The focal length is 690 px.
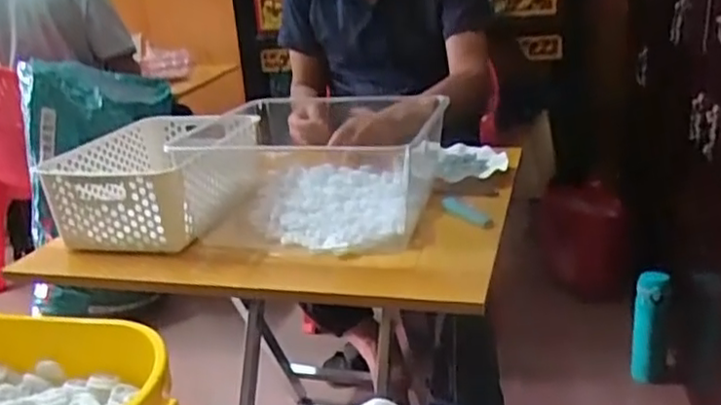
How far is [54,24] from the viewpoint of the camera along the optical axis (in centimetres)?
180.1

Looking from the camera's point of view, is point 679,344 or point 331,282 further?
point 679,344

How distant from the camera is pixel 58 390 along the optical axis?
1.570ft

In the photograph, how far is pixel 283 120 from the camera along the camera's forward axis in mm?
1305

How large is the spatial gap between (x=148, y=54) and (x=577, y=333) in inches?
69.74

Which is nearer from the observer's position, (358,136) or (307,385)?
(358,136)

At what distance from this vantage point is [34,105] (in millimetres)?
1588

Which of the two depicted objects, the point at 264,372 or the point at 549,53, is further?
the point at 549,53

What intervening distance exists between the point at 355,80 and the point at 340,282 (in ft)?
3.359

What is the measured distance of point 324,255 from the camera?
2.703 ft

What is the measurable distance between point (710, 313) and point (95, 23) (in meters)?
1.633

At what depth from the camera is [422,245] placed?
86.8cm

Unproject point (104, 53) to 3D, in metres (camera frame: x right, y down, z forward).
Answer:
(-0.705, -0.412, 1.898)

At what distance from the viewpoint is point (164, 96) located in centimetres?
157.2

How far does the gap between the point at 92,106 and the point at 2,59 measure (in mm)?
487

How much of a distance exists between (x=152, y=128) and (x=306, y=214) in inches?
14.04

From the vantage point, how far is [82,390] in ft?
1.569

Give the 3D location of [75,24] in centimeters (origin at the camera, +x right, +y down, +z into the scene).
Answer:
(-75.4, -47.0, 182.2)

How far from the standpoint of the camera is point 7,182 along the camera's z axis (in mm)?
1891

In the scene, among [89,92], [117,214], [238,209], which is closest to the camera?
[117,214]

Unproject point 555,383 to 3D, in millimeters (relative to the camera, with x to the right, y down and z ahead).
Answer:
(474, 438, 1670)

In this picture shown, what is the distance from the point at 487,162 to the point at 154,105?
80.2 cm

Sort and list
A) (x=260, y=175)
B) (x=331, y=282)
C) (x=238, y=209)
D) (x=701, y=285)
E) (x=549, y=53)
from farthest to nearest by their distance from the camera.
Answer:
(x=549, y=53)
(x=701, y=285)
(x=260, y=175)
(x=238, y=209)
(x=331, y=282)
